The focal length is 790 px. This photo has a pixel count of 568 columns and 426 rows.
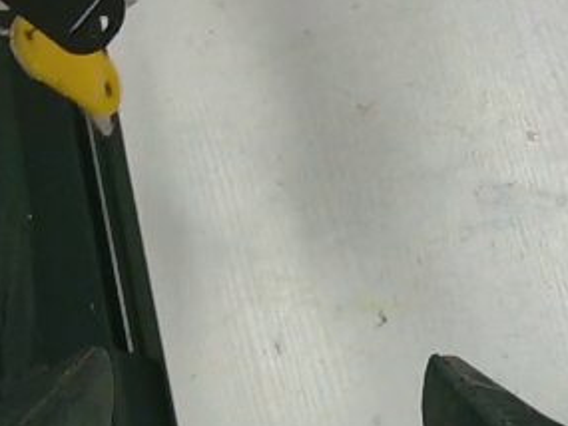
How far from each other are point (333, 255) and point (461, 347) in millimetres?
71

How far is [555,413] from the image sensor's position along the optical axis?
1.055 ft

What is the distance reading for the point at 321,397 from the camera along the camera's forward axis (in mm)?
350

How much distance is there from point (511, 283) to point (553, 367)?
4.0 centimetres

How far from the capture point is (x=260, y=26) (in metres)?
0.407

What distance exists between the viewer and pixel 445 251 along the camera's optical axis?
352 millimetres

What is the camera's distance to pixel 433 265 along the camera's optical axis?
0.352m

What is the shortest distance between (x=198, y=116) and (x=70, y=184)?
3.02 inches

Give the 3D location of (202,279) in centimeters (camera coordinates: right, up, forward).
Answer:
(-4.0, -3.3, 38.0)

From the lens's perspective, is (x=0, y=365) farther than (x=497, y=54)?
Yes

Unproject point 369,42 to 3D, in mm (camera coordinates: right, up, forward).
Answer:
(42, 82, 388)

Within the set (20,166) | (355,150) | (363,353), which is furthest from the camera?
(20,166)

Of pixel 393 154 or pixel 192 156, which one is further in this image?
pixel 192 156

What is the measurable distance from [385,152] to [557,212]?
8.2 cm

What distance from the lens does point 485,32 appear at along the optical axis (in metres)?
0.374

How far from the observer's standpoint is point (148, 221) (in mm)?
397

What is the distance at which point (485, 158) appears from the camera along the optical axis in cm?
35.8

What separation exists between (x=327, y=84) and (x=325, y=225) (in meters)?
0.071

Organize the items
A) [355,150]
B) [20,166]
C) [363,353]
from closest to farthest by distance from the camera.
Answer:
[363,353] → [355,150] → [20,166]

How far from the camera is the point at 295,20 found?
0.403 m

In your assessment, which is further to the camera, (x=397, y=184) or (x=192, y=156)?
(x=192, y=156)

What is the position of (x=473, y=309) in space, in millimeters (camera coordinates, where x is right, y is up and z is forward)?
(83, -43, 342)

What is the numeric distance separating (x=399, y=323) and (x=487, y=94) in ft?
0.370
